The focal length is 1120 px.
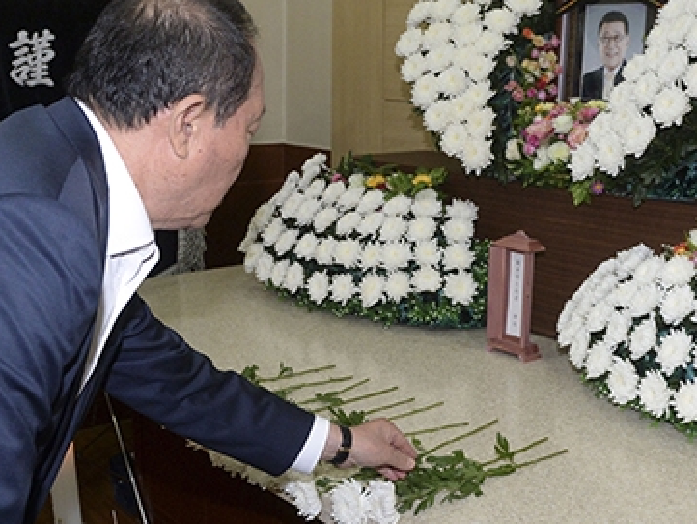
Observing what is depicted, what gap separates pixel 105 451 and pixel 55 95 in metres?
1.31

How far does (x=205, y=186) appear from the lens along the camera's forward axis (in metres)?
1.33

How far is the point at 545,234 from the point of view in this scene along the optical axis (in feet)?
8.78

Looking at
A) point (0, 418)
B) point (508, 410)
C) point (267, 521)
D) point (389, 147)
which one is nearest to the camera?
point (0, 418)

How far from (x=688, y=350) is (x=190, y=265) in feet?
7.04

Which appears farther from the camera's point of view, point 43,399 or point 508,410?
point 508,410

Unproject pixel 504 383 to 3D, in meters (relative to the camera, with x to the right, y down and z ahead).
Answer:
(0.33, 0.26, 2.39)

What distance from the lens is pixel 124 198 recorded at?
4.13 ft

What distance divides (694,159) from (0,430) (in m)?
1.70

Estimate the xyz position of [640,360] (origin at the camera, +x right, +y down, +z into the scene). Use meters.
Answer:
(0.55, 0.19, 2.14)

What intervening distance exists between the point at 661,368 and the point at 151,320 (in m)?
0.95

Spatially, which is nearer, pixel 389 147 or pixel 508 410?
pixel 508 410

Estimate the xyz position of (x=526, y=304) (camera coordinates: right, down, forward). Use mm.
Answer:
(399, 96, 2548)

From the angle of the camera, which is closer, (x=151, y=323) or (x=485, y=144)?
(x=151, y=323)

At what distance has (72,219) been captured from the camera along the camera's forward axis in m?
1.10

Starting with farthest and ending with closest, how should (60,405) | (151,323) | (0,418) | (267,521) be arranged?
(267,521), (151,323), (60,405), (0,418)

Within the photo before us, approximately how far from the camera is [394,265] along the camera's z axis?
108 inches

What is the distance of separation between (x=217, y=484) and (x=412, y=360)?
64 centimetres

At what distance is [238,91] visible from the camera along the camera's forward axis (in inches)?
50.9

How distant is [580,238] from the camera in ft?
8.50

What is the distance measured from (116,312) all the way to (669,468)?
1.05 m

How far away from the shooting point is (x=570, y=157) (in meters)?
2.50

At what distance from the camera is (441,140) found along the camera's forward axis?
2779 millimetres
